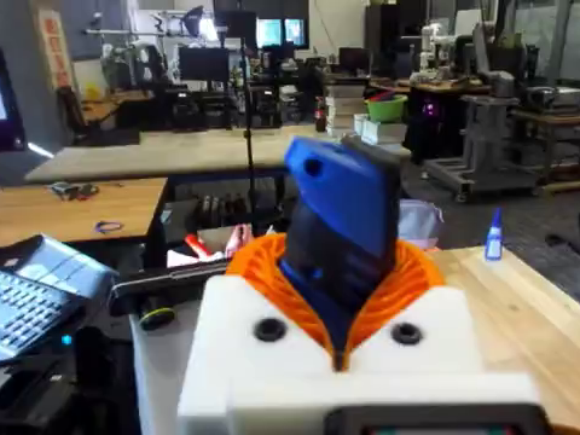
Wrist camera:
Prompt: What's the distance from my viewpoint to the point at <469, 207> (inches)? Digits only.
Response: 139.7

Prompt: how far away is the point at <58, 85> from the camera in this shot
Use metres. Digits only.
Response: 3.214

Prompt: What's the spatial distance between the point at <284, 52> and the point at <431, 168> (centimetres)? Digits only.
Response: 237.7

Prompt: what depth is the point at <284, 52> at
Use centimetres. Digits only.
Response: 530.4

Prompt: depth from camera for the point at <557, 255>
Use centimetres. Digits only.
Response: 273.8

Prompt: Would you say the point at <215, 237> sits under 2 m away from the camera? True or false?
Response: true

